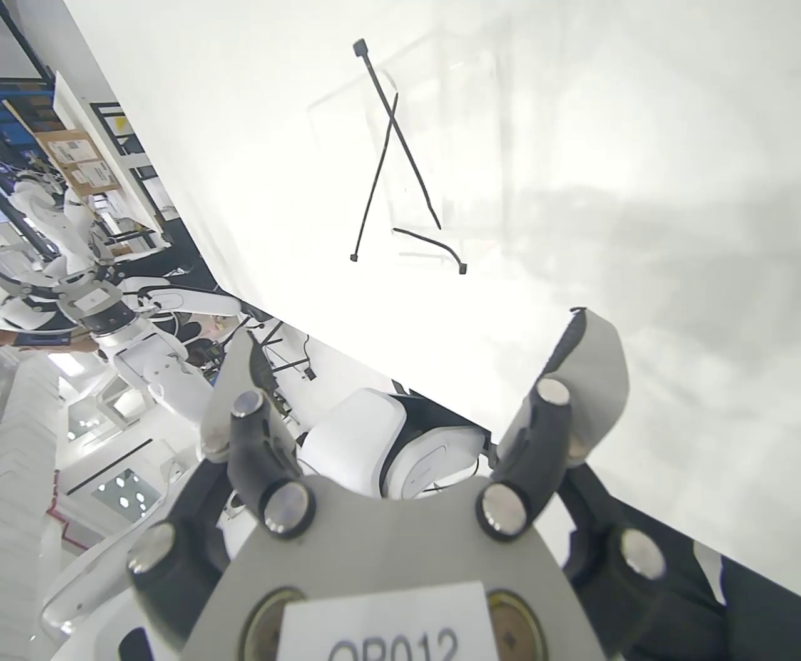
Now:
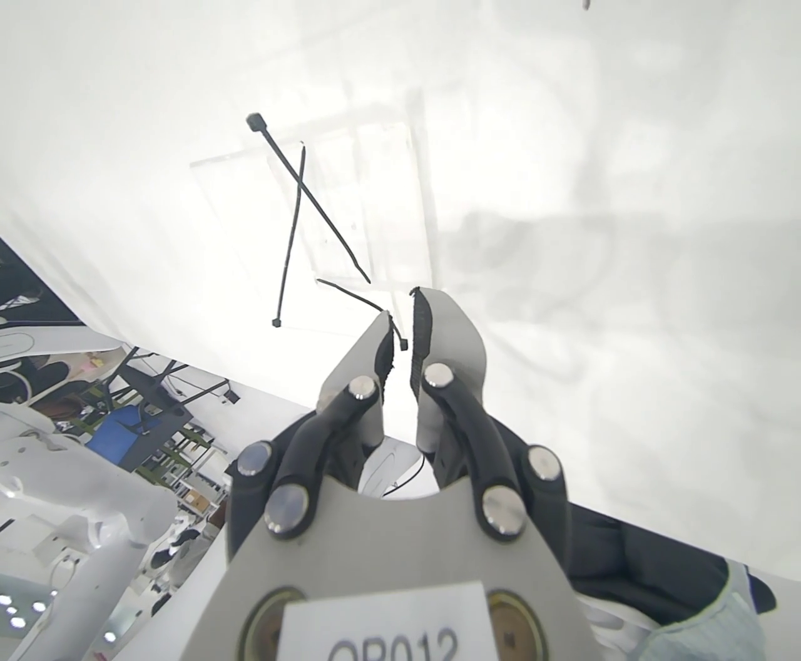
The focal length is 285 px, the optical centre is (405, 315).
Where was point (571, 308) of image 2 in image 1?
[660, 248]
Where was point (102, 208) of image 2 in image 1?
[241, 177]
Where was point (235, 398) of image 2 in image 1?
[312, 375]
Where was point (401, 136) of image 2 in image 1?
[486, 68]
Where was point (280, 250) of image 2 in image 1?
[365, 202]
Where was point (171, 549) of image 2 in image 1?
hidden
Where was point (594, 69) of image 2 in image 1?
out of view
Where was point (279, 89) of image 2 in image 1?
[383, 43]
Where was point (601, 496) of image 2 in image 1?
[683, 506]
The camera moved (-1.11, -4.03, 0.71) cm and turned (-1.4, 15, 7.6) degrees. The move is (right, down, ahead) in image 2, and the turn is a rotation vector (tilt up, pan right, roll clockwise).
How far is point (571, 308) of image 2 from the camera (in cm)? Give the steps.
Same point in image 1: (660, 248)
Lens distortion: small
With the camera's turn undone = (660, 248) rotated by (1.4, -15, -7.6) degrees = (541, 229)
Parallax in y = 229 - 308 = -79 px
Pixels from centre = 229 - 315 = -86 px
Depth = (focal length · move down - pixels from centre · move ahead) / parallax = (285 · (-4.03) - (-86) · 0.71) / (-79) = (-1148.55 - (-61.06)) / (-79) = -1087.49 / (-79) = 13.8 cm
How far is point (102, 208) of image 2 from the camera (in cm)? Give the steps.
Same point in image 1: (241, 177)
Lens distortion: too large to triangulate
Estimated depth ≈ 26.1 cm
